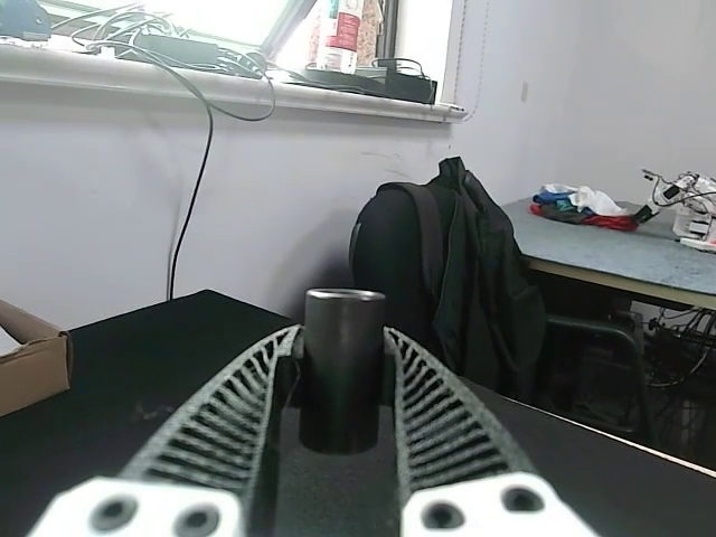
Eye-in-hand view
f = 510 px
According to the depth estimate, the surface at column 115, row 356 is 47 cm from the camera.
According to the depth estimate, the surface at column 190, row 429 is 9 cm from the camera.
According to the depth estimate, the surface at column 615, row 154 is 180 cm from the camera.
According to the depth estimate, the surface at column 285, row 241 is 75 cm from the camera.
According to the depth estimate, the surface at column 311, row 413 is 12 cm from the camera.
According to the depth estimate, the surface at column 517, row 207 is 148 cm from the camera.
